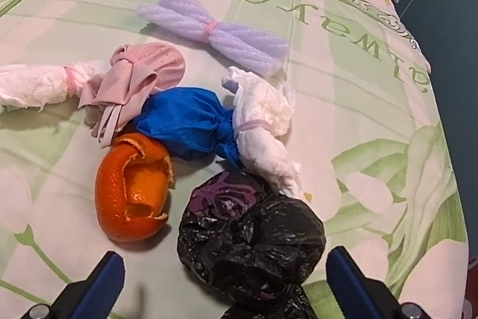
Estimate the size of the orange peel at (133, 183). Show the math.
Real size ≈ 6.0 cm
Opposite edges: (124, 243), (141, 134)
Apparent size = √((141 - 124)² + (243 - 134)²) = 110 px
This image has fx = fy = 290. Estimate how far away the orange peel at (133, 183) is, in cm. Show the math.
Depth = focal length × real size / apparent size = 290 × 6.0 / 110 = 15.8 cm
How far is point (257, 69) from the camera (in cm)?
24.1
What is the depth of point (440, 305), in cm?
18.2
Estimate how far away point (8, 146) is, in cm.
16.4
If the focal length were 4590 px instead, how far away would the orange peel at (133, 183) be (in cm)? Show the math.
Depth = focal length × real size / apparent size = 4590 × 6.0 / 110 = 250.4 cm
